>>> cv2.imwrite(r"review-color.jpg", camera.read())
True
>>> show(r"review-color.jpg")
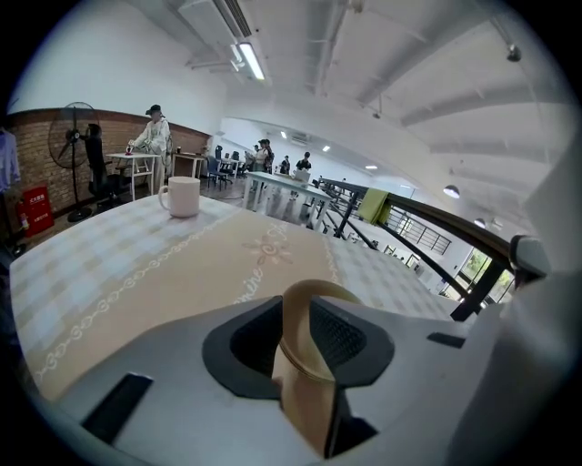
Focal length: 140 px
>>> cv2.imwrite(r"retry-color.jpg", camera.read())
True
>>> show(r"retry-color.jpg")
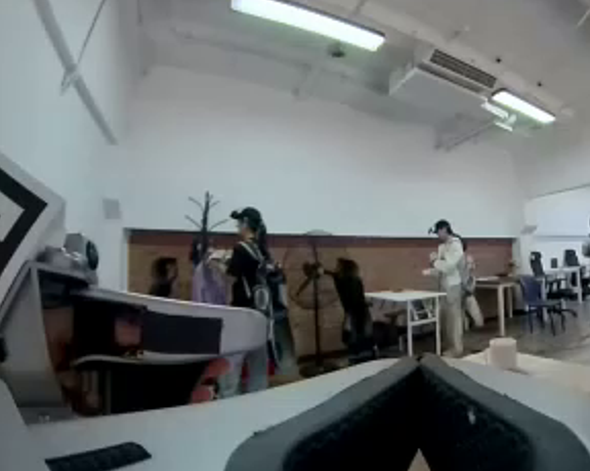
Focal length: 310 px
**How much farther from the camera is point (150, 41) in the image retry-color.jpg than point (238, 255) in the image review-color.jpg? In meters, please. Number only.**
2.68

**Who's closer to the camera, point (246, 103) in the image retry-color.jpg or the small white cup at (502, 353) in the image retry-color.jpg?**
small white cup at (502, 353) in the image retry-color.jpg

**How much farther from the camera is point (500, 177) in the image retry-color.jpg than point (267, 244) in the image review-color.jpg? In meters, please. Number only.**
3.88

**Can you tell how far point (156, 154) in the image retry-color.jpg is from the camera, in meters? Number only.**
3.17

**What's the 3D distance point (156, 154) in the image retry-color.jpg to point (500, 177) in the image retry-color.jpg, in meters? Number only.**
4.81

